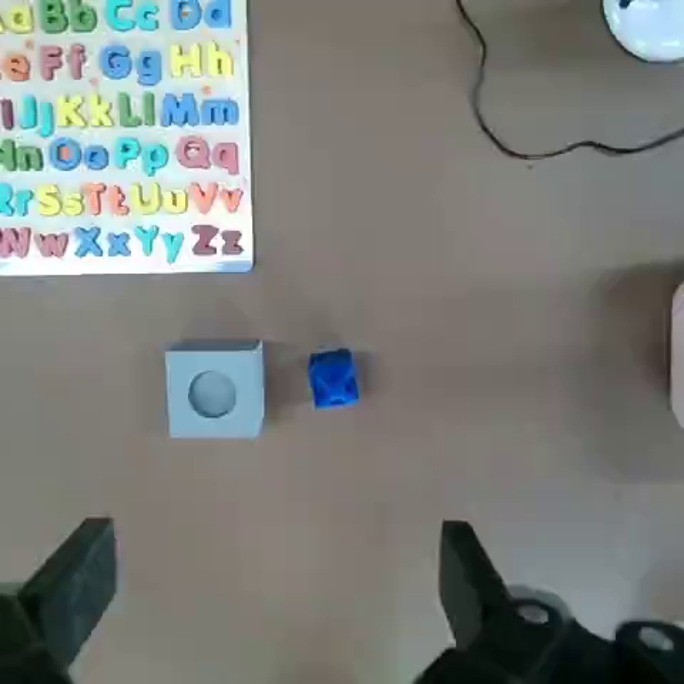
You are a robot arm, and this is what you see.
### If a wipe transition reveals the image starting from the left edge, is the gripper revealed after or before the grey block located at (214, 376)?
After

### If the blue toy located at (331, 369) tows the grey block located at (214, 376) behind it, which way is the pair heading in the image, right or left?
Right

